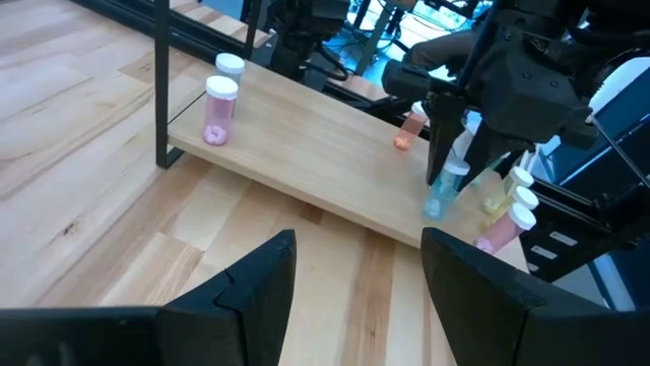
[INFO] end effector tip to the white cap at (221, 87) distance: 22.2 centimetres.
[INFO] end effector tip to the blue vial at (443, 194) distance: 24.4 centimetres.
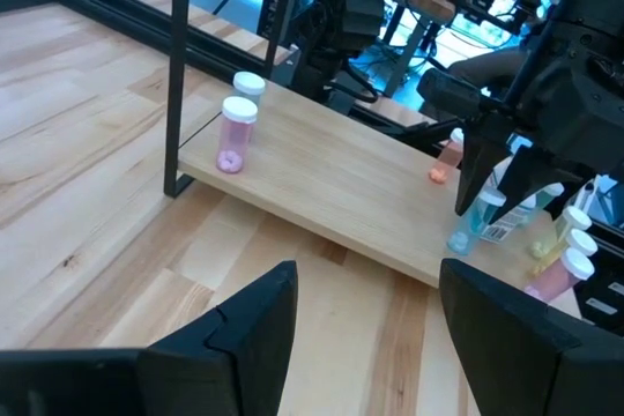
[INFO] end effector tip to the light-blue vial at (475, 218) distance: 24.7 centimetres.
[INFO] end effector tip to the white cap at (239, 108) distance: 21.9 centimetres.
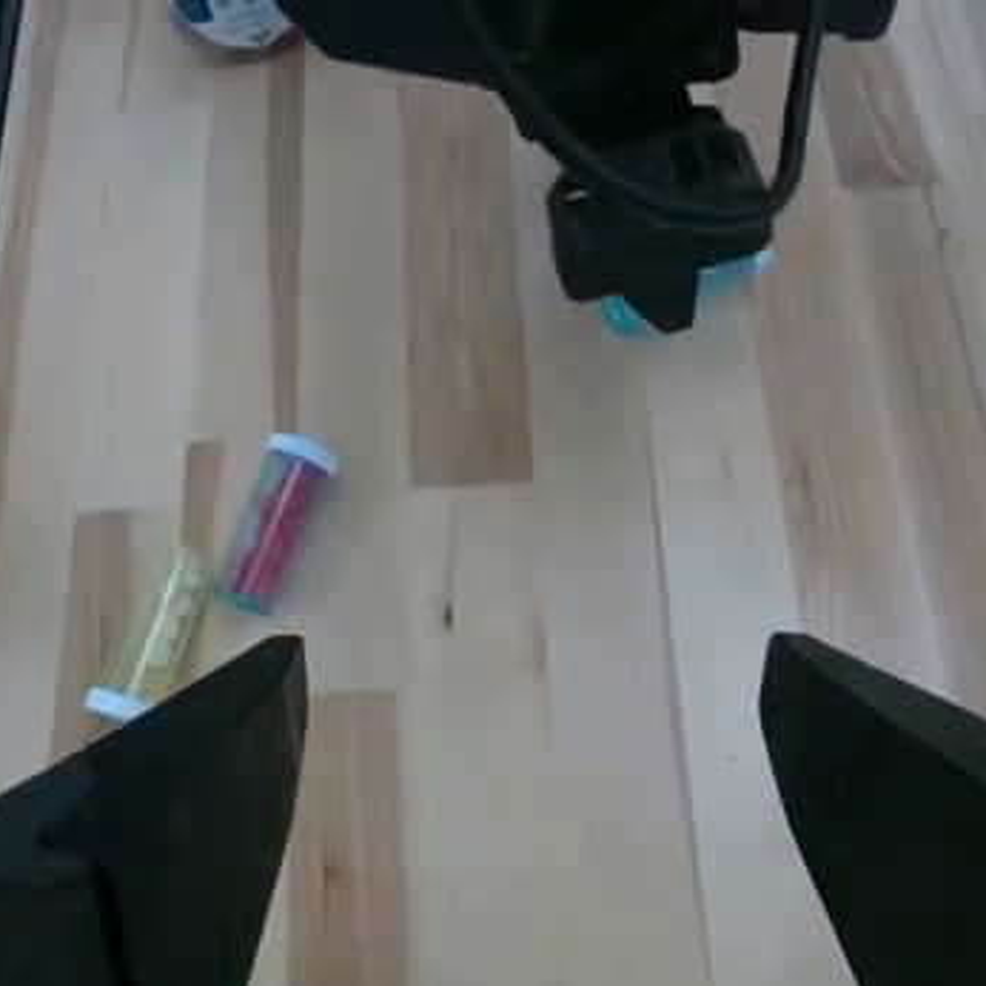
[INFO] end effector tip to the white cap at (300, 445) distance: 23.5 centimetres.
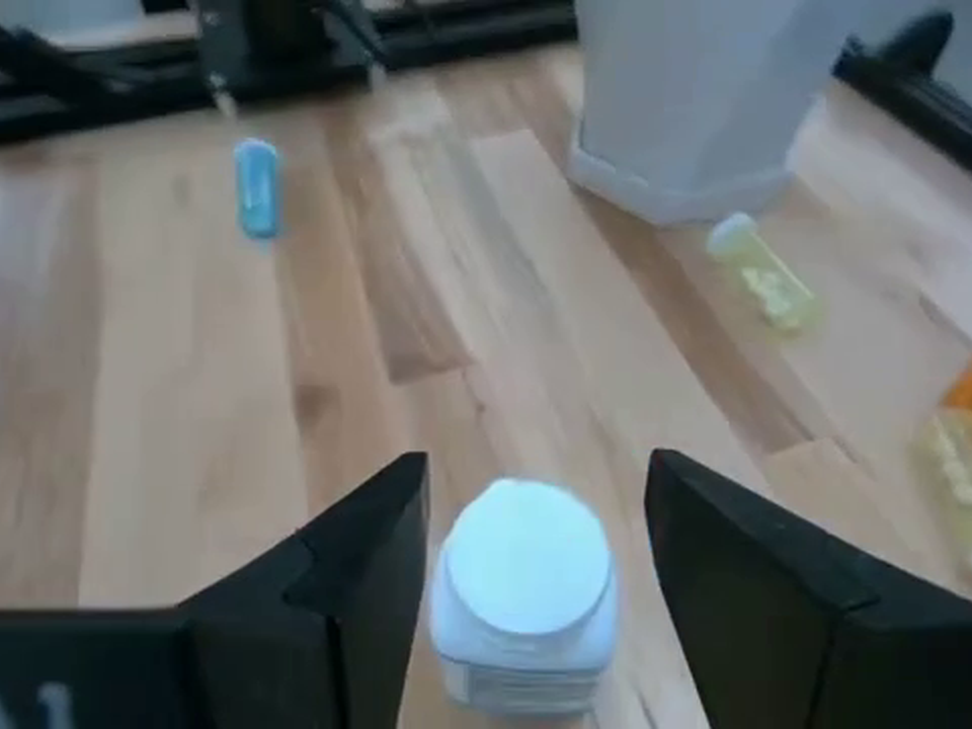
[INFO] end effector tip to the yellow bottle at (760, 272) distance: 26.4 centimetres.
